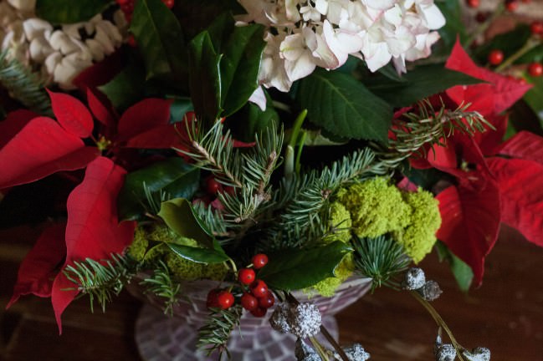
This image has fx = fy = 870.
[request] Estimate the distance that separates the surface at (x=473, y=96) and the red poinsettia leaf located at (x=93, y=224).
A) 233 centimetres B) 28 centimetres C) 115 centimetres D) 56 centimetres
[reply] B
[request] what depth is the red berry cluster located at (x=249, y=291) at
A) 27 centimetres B) 108 centimetres C) 14 centimetres D) 54 centimetres
[reply] D
[request] Could you figure out which of the surface at (x=208, y=155) and the surface at (x=473, y=96) is farther away?
A) the surface at (x=208, y=155) B) the surface at (x=473, y=96)
[reply] B
[request] From this vantage point, how far off is the red poinsettia leaf located at (x=93, y=224)?
A) 104 centimetres B) 28 centimetres C) 14 centimetres D) 54 centimetres
[reply] D
[request] Compute the norm of the vector from the red berry cluster located at (x=249, y=291) to the evergreen sprig located at (x=101, y=277).
A) 9 centimetres B) 26 centimetres C) 5 centimetres D) 16 centimetres
[reply] A
[request] i need the depth for the evergreen sprig located at (x=101, y=277)
A) 54 centimetres B) 86 centimetres
[reply] A
